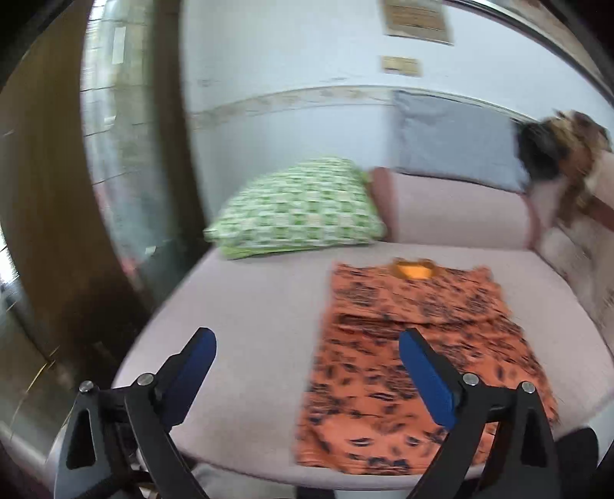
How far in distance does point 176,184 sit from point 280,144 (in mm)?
533

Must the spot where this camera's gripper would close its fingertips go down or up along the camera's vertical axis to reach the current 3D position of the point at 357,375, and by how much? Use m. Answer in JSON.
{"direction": "down", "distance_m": 0.127}

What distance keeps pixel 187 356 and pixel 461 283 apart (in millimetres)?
613

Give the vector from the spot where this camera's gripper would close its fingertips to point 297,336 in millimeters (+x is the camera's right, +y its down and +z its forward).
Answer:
(-16, 101, 295)

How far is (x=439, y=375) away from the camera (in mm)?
68

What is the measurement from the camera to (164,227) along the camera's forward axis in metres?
0.914

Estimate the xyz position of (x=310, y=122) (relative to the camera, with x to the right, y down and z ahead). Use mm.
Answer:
(20, -648, 941)

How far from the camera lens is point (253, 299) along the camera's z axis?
0.531 m

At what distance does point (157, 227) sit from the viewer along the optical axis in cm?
86.8

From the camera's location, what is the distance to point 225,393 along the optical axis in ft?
1.044

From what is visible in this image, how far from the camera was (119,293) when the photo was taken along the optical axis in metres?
0.674

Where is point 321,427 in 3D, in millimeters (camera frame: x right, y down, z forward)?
(19, 215, 255)

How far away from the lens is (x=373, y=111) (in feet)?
2.785

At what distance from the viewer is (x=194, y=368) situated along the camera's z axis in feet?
0.266

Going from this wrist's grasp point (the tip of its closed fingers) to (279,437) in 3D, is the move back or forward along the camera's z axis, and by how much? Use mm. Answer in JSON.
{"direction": "forward", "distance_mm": 127}

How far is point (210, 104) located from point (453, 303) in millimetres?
1354

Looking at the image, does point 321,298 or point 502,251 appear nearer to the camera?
point 321,298

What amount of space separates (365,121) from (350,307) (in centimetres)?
85.4

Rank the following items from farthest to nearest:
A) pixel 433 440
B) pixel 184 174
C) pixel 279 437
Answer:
1. pixel 184 174
2. pixel 279 437
3. pixel 433 440

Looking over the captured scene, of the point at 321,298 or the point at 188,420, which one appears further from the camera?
the point at 321,298

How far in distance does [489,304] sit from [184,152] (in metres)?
1.312

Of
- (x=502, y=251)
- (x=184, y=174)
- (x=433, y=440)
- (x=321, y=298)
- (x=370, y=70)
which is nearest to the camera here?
(x=433, y=440)

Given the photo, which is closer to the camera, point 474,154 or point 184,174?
point 474,154

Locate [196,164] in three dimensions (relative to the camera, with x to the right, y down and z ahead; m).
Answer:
(-0.573, -0.521, 1.058)

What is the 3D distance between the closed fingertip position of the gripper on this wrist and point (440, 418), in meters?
0.088

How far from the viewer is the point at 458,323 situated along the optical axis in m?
0.385

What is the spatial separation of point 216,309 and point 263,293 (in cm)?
12.0
